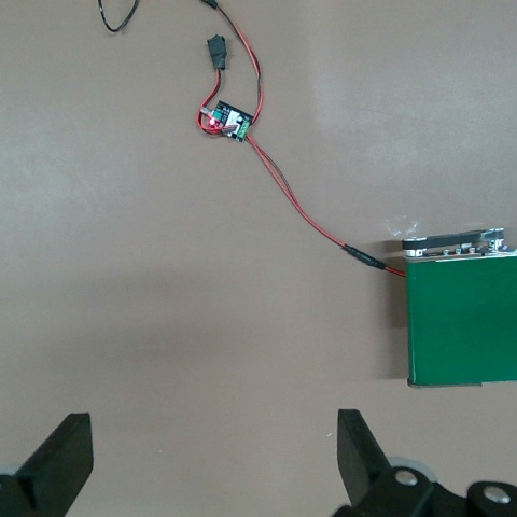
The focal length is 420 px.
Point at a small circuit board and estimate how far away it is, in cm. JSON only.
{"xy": [229, 117], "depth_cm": 52.2}
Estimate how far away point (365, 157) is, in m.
0.52
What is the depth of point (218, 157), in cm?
54.3
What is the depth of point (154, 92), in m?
0.54
